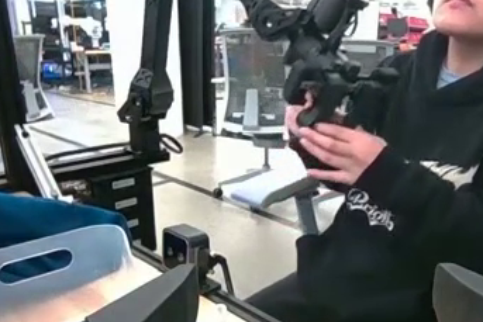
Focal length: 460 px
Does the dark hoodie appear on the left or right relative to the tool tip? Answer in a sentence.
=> Aligning the TCP with the dark hoodie requires a shift to the right.
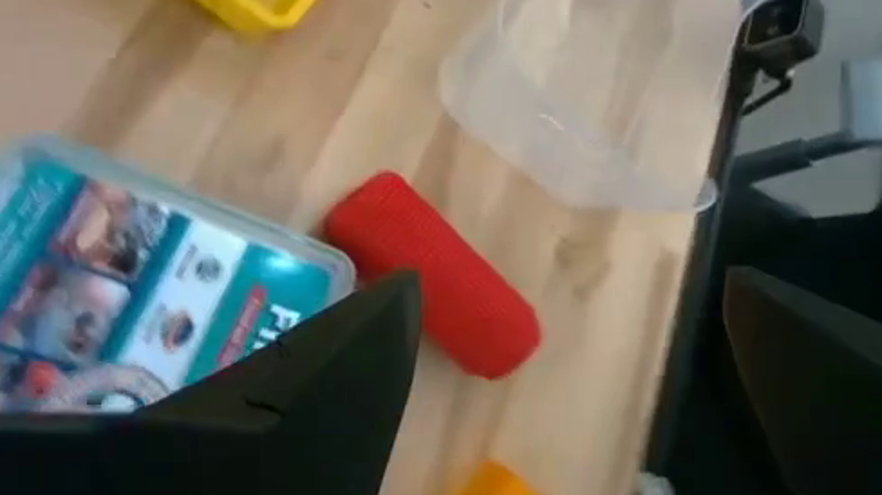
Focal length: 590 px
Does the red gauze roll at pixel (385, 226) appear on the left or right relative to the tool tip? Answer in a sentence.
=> Aligning the TCP with the red gauze roll requires a shift to the left.
